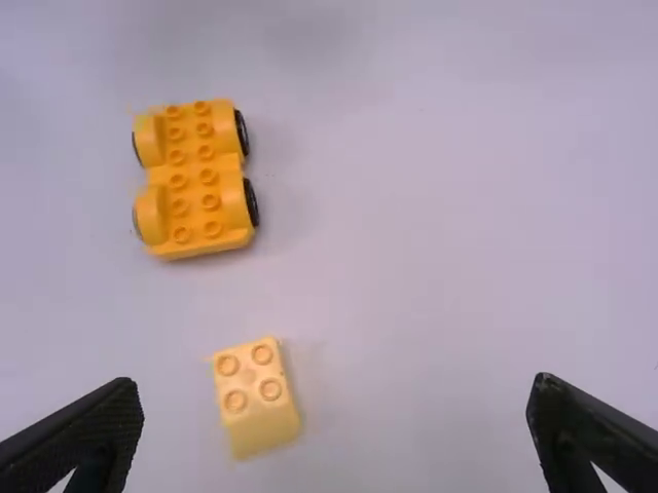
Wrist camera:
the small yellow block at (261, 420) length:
5 cm
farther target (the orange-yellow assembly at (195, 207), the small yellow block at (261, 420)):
The orange-yellow assembly
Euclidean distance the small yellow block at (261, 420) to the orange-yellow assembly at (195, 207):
11 cm
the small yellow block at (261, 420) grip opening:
3 cm
